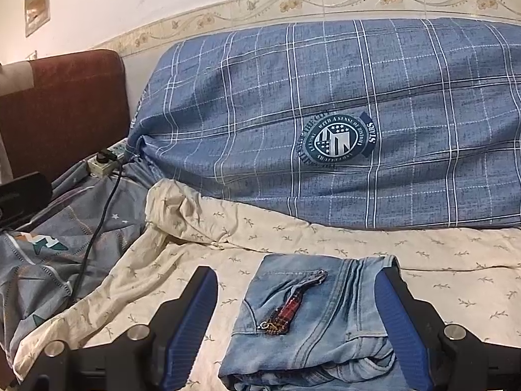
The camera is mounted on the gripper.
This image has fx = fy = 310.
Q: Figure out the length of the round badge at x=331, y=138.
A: 15.3 cm
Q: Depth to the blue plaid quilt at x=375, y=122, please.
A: 58.9 cm
